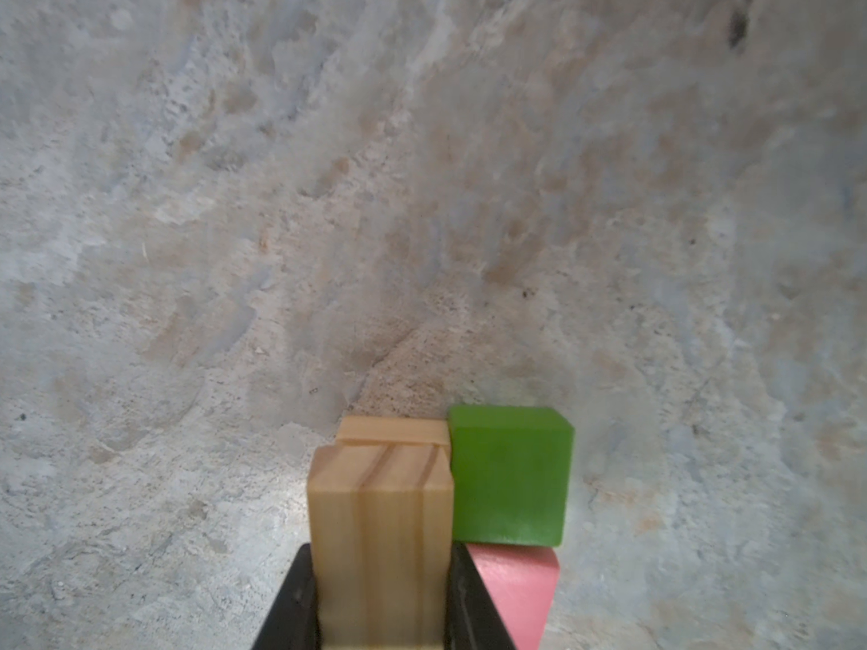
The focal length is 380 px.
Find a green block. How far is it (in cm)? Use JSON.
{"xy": [502, 492], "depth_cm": 9.8}
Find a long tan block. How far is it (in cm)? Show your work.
Pixel: (372, 566)
Edges: (312, 554), (450, 554)
Apparent size = 450 - 312 = 138 px
Real size ≈ 2.8 cm
Depth = focal length × real size / apparent size = 380 × 2.8 / 138 = 7.7 cm
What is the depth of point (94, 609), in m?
0.14
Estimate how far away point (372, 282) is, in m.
0.11
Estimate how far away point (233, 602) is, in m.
0.13
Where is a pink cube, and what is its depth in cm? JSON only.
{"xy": [517, 571], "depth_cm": 10.2}
